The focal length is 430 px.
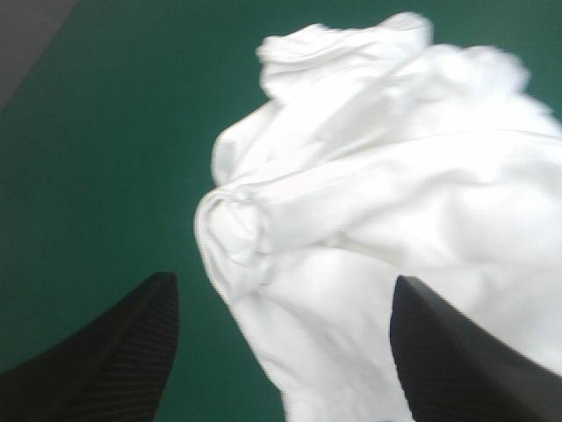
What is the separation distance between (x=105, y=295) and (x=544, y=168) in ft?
1.121

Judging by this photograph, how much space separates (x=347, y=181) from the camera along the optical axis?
273mm

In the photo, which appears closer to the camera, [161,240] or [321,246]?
[321,246]

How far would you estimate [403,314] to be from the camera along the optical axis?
0.361 ft

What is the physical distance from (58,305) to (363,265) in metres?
0.309

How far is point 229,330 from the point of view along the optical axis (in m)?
0.300

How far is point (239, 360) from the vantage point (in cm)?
29.0

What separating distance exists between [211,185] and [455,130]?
183mm

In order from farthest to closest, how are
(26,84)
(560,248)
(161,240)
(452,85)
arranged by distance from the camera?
1. (26,84)
2. (161,240)
3. (452,85)
4. (560,248)

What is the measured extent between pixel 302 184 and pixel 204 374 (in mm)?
149

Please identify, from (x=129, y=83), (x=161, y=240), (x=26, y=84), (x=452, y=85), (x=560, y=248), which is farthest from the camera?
(x=26, y=84)

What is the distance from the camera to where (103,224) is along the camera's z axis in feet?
1.334

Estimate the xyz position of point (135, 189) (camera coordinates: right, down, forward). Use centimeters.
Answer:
(-13.0, -0.1, 39.3)

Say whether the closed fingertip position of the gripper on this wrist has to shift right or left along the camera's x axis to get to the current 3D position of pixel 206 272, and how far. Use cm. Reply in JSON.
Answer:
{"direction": "left", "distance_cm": 5.6}

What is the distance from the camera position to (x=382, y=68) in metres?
0.282

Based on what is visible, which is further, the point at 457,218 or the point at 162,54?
the point at 162,54

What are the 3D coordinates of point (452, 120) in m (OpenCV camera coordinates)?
(0.098, -0.040, 0.249)

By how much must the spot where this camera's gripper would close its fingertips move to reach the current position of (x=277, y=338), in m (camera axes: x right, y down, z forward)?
(-0.003, 0.061, 0.154)

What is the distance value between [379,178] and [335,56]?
0.098 meters

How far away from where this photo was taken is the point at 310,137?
29.9cm

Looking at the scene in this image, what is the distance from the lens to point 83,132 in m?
0.464

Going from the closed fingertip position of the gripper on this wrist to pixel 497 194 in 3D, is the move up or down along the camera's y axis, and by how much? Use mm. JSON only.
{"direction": "up", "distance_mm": 30}

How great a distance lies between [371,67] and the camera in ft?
0.938

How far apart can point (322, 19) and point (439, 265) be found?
194 mm

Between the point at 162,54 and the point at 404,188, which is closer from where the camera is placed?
the point at 404,188

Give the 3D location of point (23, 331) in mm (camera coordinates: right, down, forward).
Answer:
(-254, 140, 433)

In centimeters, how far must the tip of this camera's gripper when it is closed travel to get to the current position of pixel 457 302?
13.5
